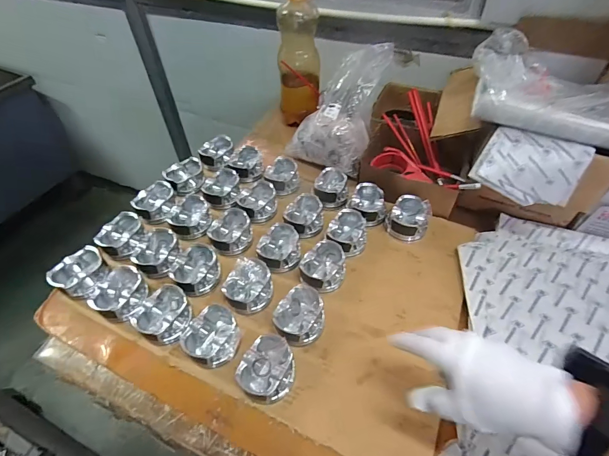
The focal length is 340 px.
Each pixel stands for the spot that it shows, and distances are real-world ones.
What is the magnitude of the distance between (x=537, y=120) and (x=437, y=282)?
0.303 meters

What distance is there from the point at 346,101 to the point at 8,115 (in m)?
1.612

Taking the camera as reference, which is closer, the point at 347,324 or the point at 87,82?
the point at 347,324

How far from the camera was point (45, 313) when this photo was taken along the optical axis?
0.566m

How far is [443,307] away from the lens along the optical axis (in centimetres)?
55.7

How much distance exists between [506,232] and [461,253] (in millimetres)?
117

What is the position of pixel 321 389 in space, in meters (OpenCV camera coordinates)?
(0.024, 0.228, 0.481)

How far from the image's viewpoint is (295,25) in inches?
29.91

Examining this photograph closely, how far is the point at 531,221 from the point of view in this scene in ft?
2.205

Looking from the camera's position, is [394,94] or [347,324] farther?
[394,94]

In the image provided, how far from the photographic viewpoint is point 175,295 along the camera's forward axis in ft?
1.789

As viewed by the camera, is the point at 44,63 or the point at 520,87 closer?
the point at 520,87

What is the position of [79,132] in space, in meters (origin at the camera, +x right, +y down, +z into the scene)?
(-1.224, -0.521, 1.851)

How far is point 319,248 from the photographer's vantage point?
60.1cm

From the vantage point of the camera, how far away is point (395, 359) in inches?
19.74

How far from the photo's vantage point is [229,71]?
4.269ft

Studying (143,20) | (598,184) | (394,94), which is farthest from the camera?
(143,20)

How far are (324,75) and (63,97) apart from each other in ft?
5.340

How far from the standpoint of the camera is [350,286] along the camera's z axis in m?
0.598

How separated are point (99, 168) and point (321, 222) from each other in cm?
178.6

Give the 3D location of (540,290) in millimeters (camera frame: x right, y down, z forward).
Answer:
(395, 105, 569)

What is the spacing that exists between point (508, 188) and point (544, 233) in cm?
17.8

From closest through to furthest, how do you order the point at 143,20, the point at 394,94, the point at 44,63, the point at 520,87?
1. the point at 520,87
2. the point at 394,94
3. the point at 143,20
4. the point at 44,63
